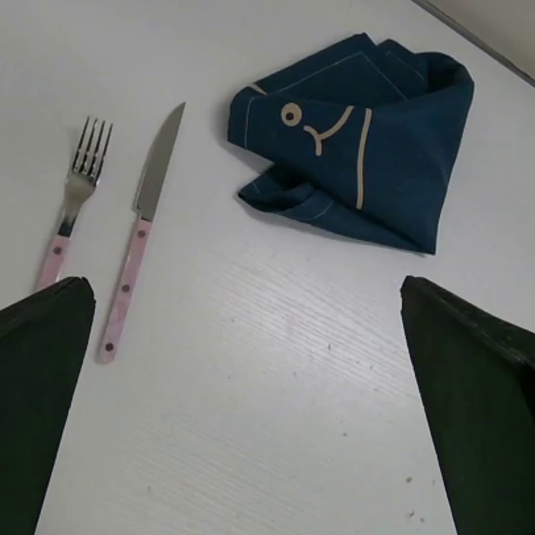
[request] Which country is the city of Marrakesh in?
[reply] Morocco
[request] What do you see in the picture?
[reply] I see a fork and a knife with pink handles beside a folded navy cloth with beige markings, all on a white tabletop with a few specks, and my dark gripper fingers at the left and right edges.
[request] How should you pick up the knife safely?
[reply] I should grip it by its pink handle and keep the blade pointed away from people.
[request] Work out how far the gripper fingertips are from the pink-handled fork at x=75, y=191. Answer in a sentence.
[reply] The pink-handled fork at x=75, y=191 sits 302 mm from the gripper's fingertips.
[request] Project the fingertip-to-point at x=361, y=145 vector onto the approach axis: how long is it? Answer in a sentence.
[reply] The point at x=361, y=145 lies ahead of the gripper tips, along the gripper axis, by 251 mm.
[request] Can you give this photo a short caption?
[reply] Pink-handled cutlery and a crumpled dark blue cloth lie on a white surface.
